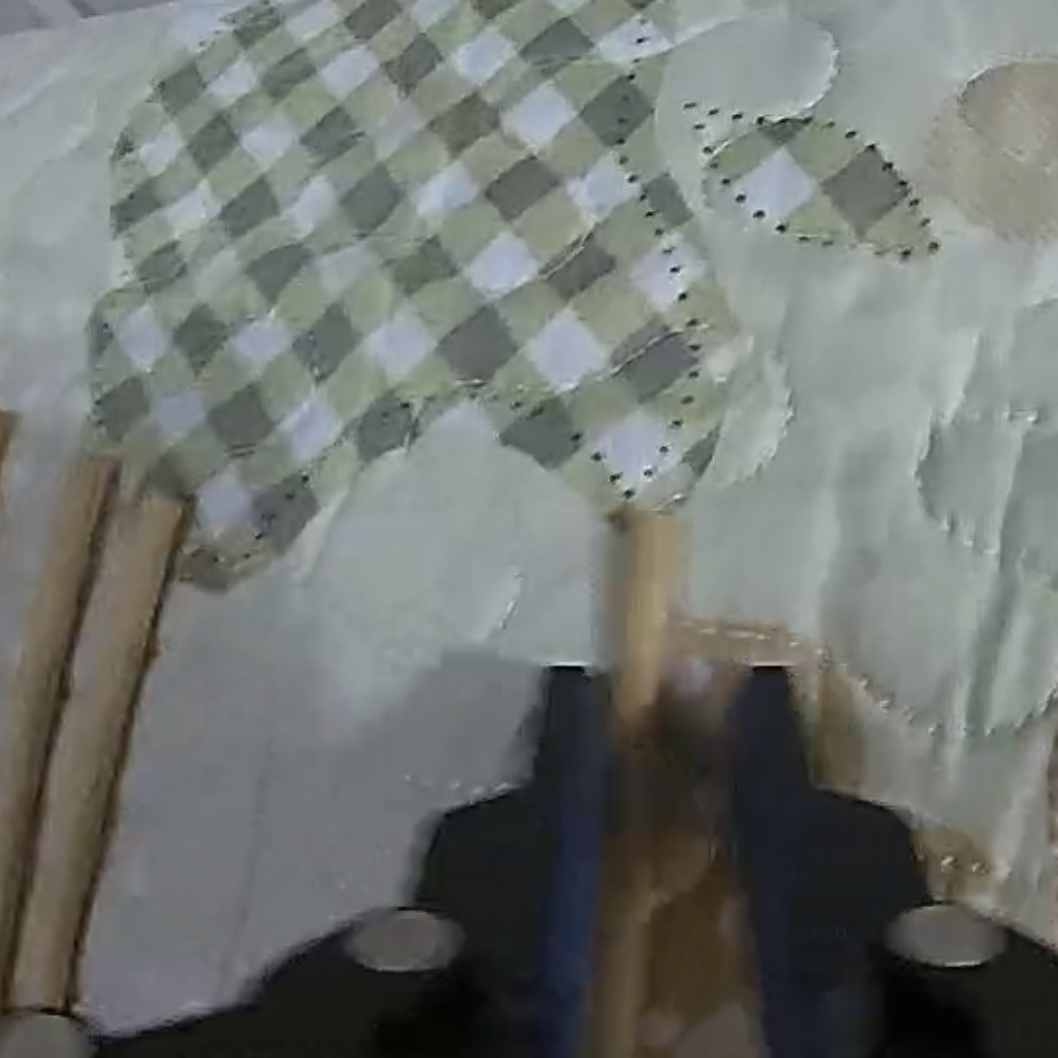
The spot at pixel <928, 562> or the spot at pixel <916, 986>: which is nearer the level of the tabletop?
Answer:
The spot at pixel <928, 562>
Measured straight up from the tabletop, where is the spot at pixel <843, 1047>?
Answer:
~4.1 centimeters
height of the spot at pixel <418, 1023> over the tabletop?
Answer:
~4.8 centimeters
